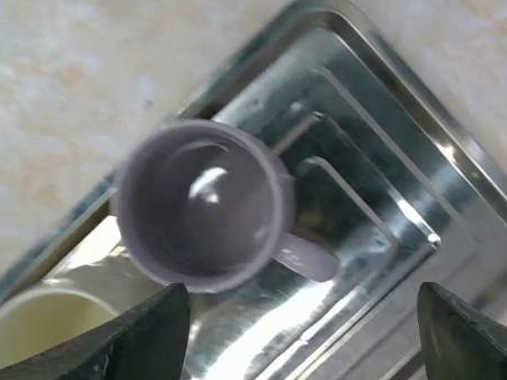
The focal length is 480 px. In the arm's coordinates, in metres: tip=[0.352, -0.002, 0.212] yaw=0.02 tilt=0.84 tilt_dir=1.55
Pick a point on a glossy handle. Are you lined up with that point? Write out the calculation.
Glossy handle: at (300, 255)
Going straight down, the gripper lands at: (295, 262)
Error right in the picture ~ 0.003 m
Error up in the picture ~ 0.004 m
Picture right, in the arm's axes = (cos(yaw), sin(yaw)) = (cos(0.02), sin(0.02)) = (1.000, 0.020)
Picture up, in the arm's axes = (-sin(yaw), cos(yaw)) = (-0.020, 1.000)
Move = error right * picture right + error up * picture up = 0.003 * (1.000, 0.020) + 0.004 * (-0.020, 1.000) = (0.003, 0.004) m
Goal = tip + move = (0.352, -0.002) + (0.003, 0.004) = (0.355, 0.002) m
Distance to move = sqrt(0.003**2 + 0.004**2) = 0.005 m
Lined up (within 0.02 m)? 0.005 < 0.02, so yes
